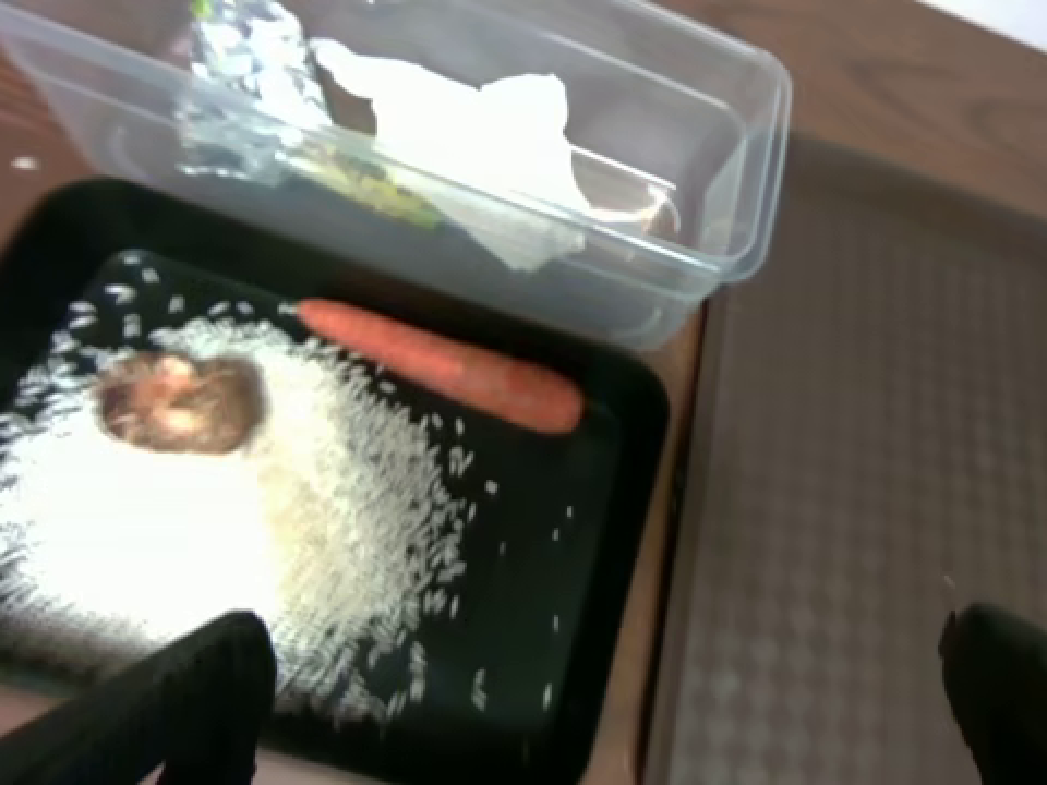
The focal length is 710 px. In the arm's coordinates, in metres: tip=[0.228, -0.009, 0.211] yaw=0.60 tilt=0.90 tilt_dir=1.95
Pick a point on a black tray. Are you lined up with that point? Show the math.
Black tray: pixel (559, 574)
Spot straight below the gripper: (464, 681)
Offset right in the image ≈ 0.037 m
Offset up in the image ≈ 0.046 m
Image right, in the arm's axes = (cos(yaw), sin(yaw)) = (cos(0.60), sin(0.60)) = (0.825, 0.565)
Image up, in the arm's axes = (-sin(yaw), cos(yaw)) = (-0.565, 0.825)
Move = offset right * image right + offset up * image up = 0.037 * (0.825, 0.565) + 0.046 * (-0.565, 0.825) = (0.005, 0.059) m
Target = tip + move = (0.228, -0.009) + (0.005, 0.059) = (0.233, 0.050) m
Length of the move = sqrt(0.005^2 + 0.059^2) = 0.059 m
Lined up (within 0.02 m)? 0.059 >= 0.02, so no
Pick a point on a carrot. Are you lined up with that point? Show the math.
Carrot: pixel (502, 384)
Spot straight below the gripper: (464, 681)
Offset right in the image ≈ 0.004 m
Offset up in the image ≈ 0.123 m
Image right, in the arm's axes = (cos(yaw), sin(yaw)) = (cos(0.60), sin(0.60)) = (0.825, 0.565)
Image up, in the arm's axes = (-sin(yaw), cos(yaw)) = (-0.565, 0.825)
Move = offset right * image right + offset up * image up = 0.004 * (0.825, 0.565) + 0.123 * (-0.565, 0.825) = (-0.066, 0.104) m
Target = tip + move = (0.228, -0.009) + (-0.066, 0.104) = (0.162, 0.095) m
Length of the move = sqrt((-0.066)^2 + 0.104^2) = 0.123 m
Lined up (within 0.02 m)? 0.123 >= 0.02, so no
